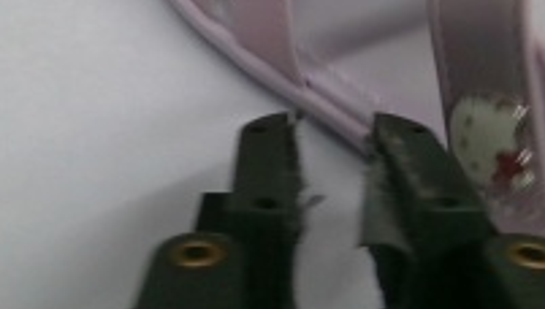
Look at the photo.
Looking through the camera, the spot at column 109, row 112 is about 5.6 inches away.
The range from the camera to the spot at column 47, row 47 is 5.9 inches.
From where the picture was taken, the spot at column 386, row 12 is about 6.4 inches away.
In terms of distance to the camera, between the spot at column 410, row 277 and the spot at column 326, row 172 the larger belongs to the spot at column 326, row 172.
By my estimate, the spot at column 120, row 82 is 5.8 inches from the camera.
In camera coordinates, the spot at column 115, row 112 has a depth of 5.6 inches.
